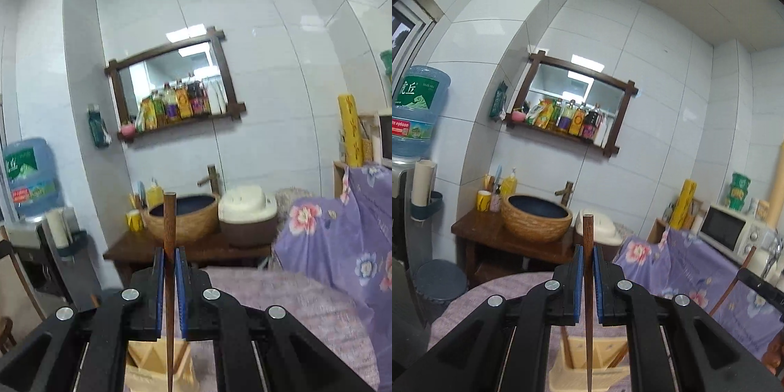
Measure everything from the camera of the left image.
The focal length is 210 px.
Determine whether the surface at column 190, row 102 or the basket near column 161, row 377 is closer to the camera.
basket near column 161, row 377

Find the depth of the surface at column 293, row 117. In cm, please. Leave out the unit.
103.3

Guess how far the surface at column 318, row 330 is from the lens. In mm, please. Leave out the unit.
342

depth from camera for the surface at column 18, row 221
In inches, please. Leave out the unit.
33.5

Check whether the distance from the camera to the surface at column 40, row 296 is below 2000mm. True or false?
true

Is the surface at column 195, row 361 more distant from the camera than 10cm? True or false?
true

